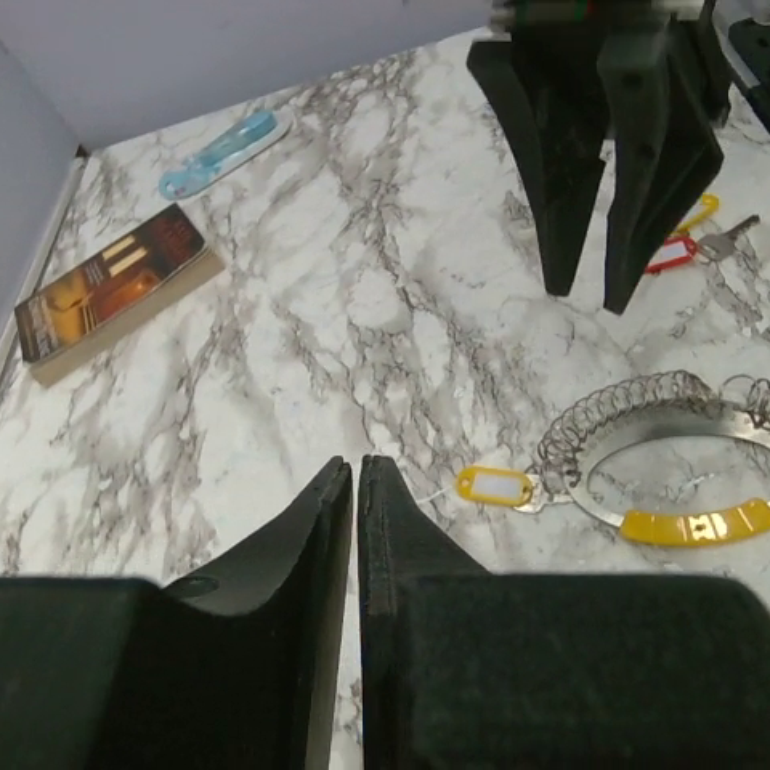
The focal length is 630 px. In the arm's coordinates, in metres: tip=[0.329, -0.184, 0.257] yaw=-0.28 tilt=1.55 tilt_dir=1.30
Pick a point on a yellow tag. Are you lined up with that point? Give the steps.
Yellow tag: pixel (480, 485)
Going straight down, the gripper lands at: (506, 696)
Offset right in the picture ≈ 0.000 m
Offset up in the picture ≈ 0.121 m
Picture right, in the arm's axes = (cos(yaw), sin(yaw)) = (cos(-0.28), sin(-0.28)) = (0.961, -0.276)
Picture up, in the arm's axes = (-sin(yaw), cos(yaw)) = (0.276, 0.961)
Move = offset right × picture right + offset up × picture up = 0.000 × (0.961, -0.276) + 0.121 × (0.276, 0.961) = (0.033, 0.116) m
Goal = tip + move = (0.329, -0.184) + (0.033, 0.116) = (0.362, -0.068) m
Distance to move = √(0.033² + 0.116²) = 0.121 m
Lined up (within 0.02 m)? 0.121 ≥ 0.02, so no
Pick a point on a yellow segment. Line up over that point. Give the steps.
Yellow segment: pixel (729, 525)
Going straight down, the gripper lands at: (506, 696)
Offset right in the picture ≈ 0.132 m
Offset up in the picture ≈ 0.074 m
Picture right, in the arm's axes = (cos(yaw), sin(yaw)) = (cos(-0.28), sin(-0.28)) = (0.961, -0.276)
Picture up, in the arm's axes = (-sin(yaw), cos(yaw)) = (0.276, 0.961)
Move = offset right × picture right + offset up × picture up = 0.132 × (0.961, -0.276) + 0.074 × (0.276, 0.961) = (0.147, 0.035) m
Goal = tip + move = (0.329, -0.184) + (0.147, 0.035) = (0.476, -0.149) m
Distance to move = √(0.147² + 0.035²) = 0.151 m
Lined up already (within 0.02 m)? 0.151 ≥ 0.02, so no
